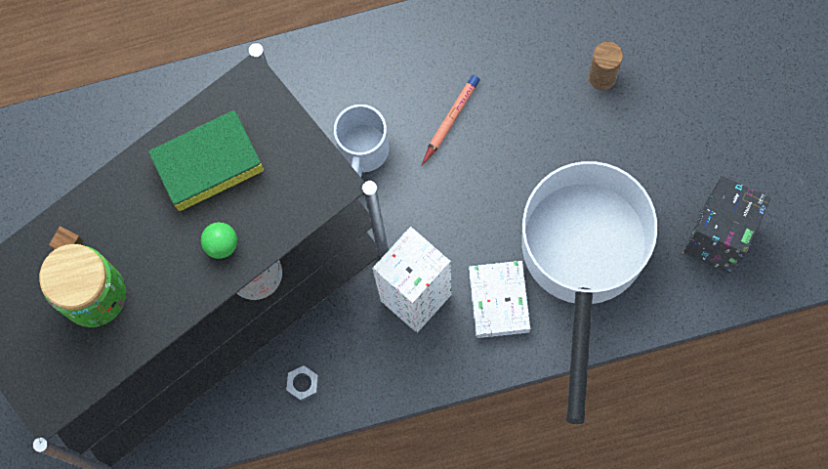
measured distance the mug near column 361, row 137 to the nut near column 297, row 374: 33 cm
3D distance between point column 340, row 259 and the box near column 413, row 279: 24 cm
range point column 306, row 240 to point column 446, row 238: 25 cm
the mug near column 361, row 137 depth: 217 cm
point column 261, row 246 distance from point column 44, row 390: 28 cm
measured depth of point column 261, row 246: 180 cm
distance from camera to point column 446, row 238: 214 cm
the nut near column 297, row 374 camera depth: 209 cm
